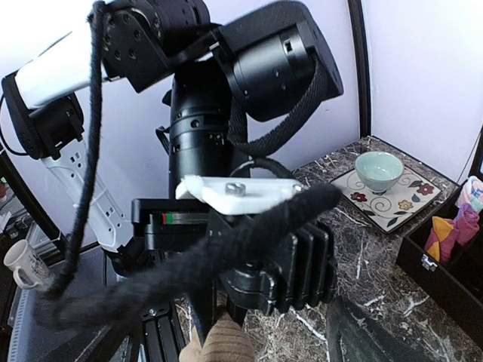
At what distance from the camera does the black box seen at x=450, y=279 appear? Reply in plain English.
10.6 inches, roughly.

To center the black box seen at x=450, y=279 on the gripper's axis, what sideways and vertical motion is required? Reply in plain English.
The gripper should go 12.5 inches right and 6.3 inches down.

